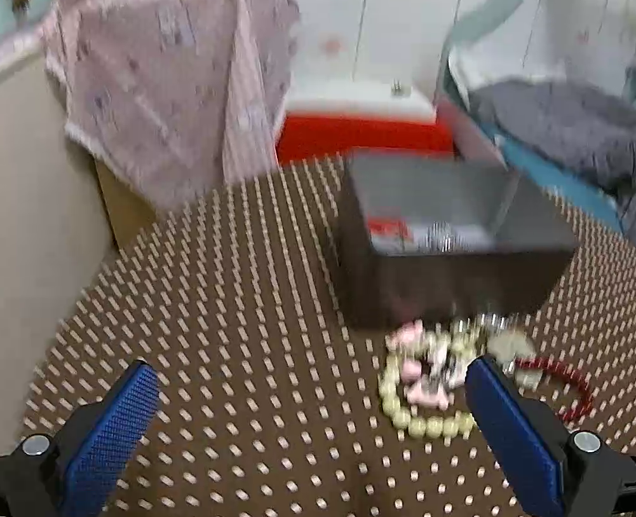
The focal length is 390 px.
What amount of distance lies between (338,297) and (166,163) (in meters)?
0.818

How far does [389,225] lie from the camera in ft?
0.969

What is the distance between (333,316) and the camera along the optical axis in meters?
0.240

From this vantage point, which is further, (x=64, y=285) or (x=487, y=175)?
(x=64, y=285)

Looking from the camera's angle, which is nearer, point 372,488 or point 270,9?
point 372,488

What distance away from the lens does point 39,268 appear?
729mm

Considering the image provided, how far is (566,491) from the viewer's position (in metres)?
0.056

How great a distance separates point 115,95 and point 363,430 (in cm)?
93.3

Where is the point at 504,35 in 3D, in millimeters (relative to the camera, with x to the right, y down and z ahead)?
(822, -974, 1380)

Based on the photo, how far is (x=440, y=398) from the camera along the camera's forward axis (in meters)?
0.195

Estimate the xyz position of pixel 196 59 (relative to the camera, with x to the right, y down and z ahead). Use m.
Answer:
(-0.271, -0.443, 0.766)

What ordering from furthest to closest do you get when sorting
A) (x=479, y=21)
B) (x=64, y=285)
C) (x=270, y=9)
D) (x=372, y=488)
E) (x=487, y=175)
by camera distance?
(x=479, y=21), (x=270, y=9), (x=64, y=285), (x=487, y=175), (x=372, y=488)

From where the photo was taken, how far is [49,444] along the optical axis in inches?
2.45

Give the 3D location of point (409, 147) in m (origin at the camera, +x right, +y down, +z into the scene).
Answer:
(0.341, -0.411, 1.396)

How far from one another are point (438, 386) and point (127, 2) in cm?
92.7

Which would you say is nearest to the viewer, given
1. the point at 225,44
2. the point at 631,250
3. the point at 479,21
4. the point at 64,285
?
the point at 631,250

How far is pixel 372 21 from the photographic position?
53.91 inches

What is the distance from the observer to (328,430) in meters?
0.186

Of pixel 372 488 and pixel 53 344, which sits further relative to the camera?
pixel 53 344

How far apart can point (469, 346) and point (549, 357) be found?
6.5cm

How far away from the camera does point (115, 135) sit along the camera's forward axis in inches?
34.04

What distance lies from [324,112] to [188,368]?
4.149ft

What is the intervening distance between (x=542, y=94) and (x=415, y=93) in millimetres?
523
